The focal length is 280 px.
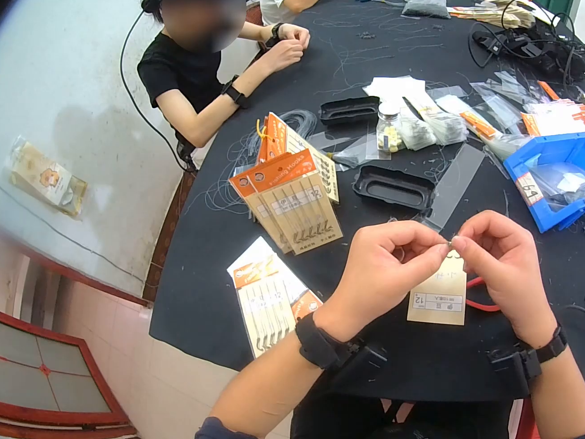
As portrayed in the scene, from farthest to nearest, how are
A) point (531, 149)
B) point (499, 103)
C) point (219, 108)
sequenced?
point (219, 108) > point (499, 103) > point (531, 149)

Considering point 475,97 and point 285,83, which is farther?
point 285,83

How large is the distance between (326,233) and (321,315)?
13.4 cm

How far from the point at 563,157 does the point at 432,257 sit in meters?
0.34

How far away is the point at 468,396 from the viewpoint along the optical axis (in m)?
0.22

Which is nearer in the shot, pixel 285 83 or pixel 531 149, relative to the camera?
pixel 531 149

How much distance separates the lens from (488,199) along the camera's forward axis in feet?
1.06

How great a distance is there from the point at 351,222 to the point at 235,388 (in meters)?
0.26

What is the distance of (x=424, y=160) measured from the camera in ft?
1.27

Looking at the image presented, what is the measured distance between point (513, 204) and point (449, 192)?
0.10 meters

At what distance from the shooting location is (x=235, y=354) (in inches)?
13.37

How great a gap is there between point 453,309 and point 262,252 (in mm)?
266

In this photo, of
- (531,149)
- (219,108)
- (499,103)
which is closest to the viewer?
(531,149)

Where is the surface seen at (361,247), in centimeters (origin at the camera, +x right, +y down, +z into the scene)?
(6.1, 2.5, 24.1)

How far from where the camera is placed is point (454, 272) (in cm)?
28.8

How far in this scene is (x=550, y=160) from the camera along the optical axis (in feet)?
0.93

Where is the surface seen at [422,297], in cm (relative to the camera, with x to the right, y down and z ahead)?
(15.2, 9.2, 29.0)

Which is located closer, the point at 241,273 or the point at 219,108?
the point at 241,273

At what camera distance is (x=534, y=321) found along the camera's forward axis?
166 millimetres

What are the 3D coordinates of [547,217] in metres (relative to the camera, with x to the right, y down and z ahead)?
(0.325, -0.012, 0.242)

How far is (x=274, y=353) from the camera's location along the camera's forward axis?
0.26 meters

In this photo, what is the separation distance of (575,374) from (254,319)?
0.40 m

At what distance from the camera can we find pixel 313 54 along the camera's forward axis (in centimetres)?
62.4
